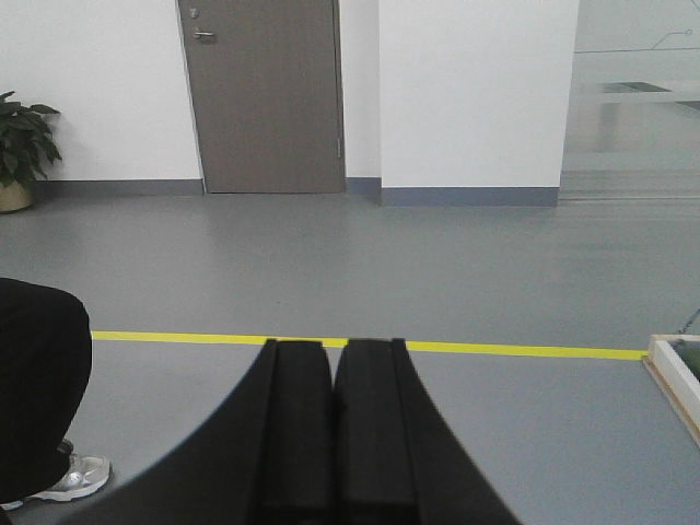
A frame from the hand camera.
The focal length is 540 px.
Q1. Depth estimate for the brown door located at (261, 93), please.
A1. 318 centimeters

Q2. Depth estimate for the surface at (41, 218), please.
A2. 320 centimeters

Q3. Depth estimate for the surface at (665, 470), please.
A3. 123 centimeters

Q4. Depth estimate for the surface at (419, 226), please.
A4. 274 centimeters

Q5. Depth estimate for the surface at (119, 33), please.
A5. 317 centimeters

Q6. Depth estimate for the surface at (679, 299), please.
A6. 196 centimeters

